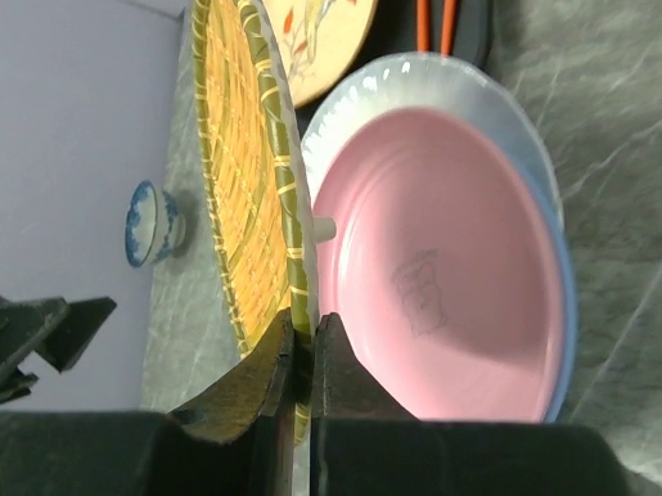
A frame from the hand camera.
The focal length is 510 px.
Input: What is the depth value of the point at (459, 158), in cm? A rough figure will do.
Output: 24 cm
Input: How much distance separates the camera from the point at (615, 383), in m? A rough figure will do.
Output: 0.26 m
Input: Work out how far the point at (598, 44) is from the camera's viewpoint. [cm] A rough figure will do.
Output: 29 cm
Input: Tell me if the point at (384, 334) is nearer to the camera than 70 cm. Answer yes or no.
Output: Yes
